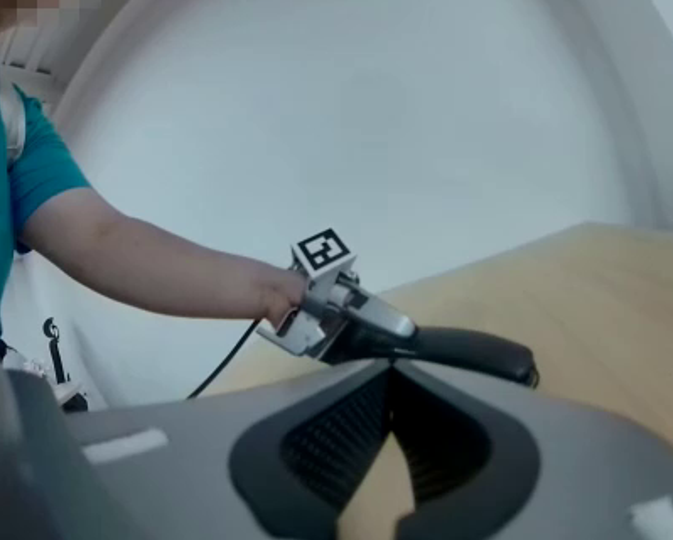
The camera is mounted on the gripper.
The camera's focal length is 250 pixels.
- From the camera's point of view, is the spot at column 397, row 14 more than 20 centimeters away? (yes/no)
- yes
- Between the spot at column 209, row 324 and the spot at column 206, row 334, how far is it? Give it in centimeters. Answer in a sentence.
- The actual distance between the spot at column 206, row 334 and the spot at column 209, row 324 is close to 5.9 centimeters.
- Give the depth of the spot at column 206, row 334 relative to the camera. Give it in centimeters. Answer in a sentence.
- The distance between the lens and the spot at column 206, row 334 is 101.7 centimeters.
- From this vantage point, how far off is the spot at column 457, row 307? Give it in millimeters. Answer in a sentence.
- Looking through the camera, the spot at column 457, row 307 is about 403 millimeters away.
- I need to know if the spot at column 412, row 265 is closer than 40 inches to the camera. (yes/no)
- yes
